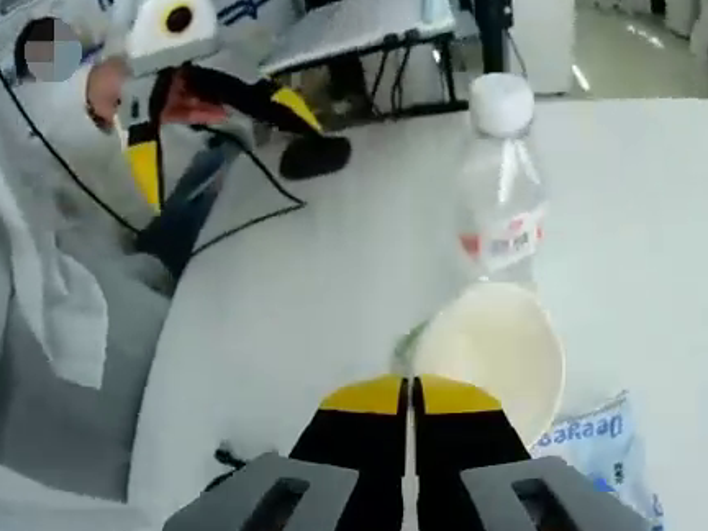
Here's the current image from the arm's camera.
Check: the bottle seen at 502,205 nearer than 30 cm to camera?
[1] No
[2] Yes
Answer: 2
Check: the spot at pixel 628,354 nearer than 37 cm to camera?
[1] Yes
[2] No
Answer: 1
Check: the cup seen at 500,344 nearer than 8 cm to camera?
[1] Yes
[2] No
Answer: 2
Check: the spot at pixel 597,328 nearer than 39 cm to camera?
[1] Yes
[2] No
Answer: 1
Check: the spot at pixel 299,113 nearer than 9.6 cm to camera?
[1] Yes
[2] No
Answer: 2
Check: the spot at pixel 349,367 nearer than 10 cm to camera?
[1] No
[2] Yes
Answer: 1
